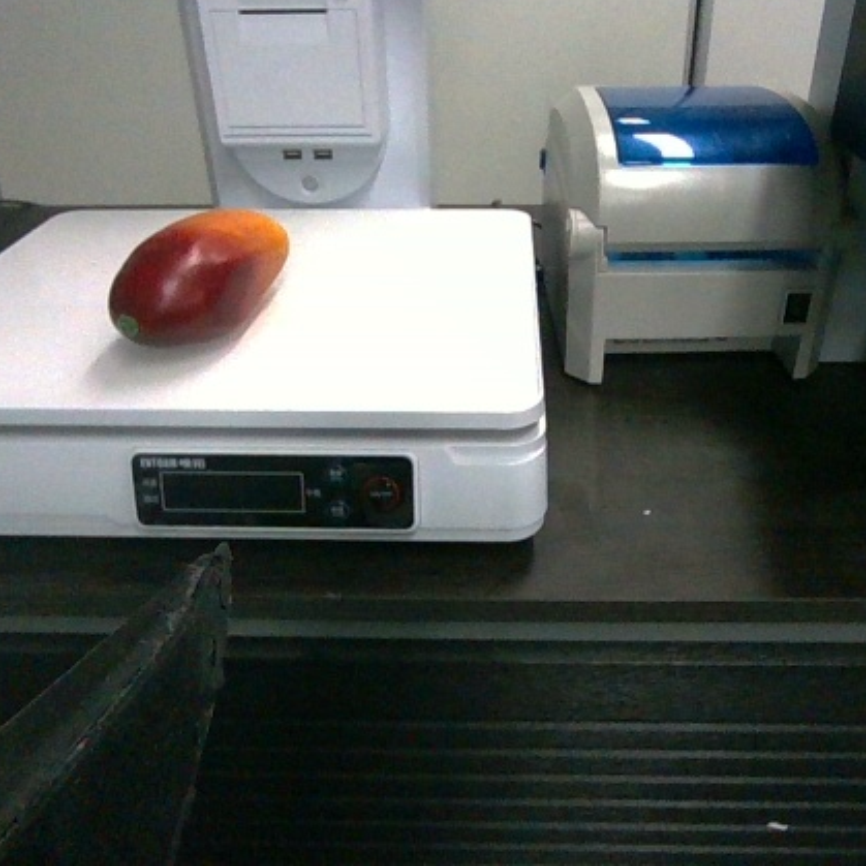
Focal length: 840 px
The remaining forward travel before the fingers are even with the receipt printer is 417 millimeters.
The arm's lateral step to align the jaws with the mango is 151 millimeters left.
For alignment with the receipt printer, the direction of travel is right.
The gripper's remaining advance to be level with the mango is 289 millimeters.
